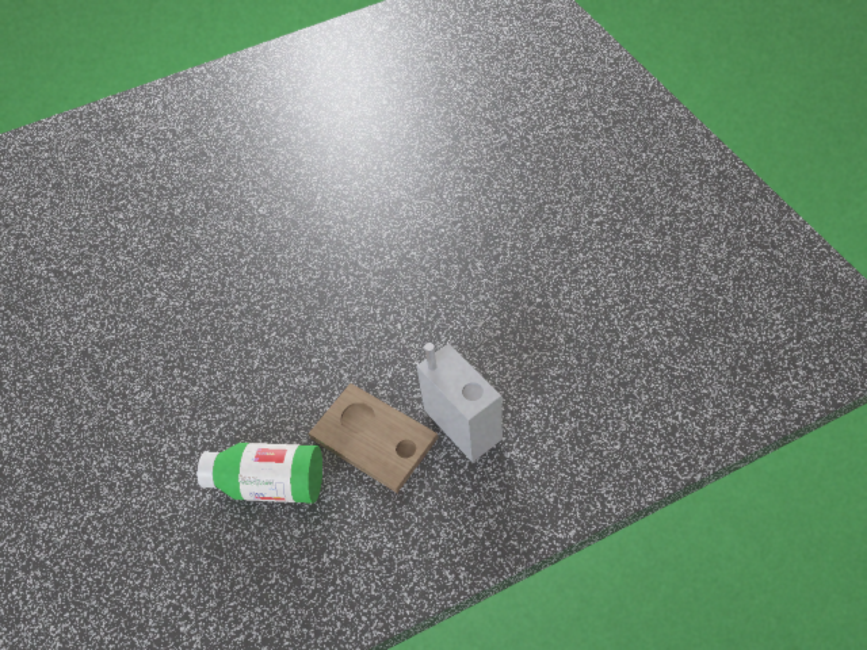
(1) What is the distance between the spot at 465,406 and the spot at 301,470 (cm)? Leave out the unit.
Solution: 14.4
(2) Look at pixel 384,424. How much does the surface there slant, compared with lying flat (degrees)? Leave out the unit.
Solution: 0
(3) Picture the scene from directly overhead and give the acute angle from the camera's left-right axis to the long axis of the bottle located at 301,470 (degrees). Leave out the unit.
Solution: 5
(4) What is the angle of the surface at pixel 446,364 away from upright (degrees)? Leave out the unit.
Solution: 90
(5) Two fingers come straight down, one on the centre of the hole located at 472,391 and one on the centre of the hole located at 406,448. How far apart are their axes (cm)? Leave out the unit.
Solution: 6.3
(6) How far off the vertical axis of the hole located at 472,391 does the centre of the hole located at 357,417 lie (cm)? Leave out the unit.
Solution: 10.7
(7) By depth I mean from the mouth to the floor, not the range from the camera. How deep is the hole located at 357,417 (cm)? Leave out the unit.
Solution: 0.4
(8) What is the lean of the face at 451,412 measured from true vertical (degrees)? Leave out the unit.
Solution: 1
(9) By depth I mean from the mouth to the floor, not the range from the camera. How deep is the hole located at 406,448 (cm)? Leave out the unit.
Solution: 0.7
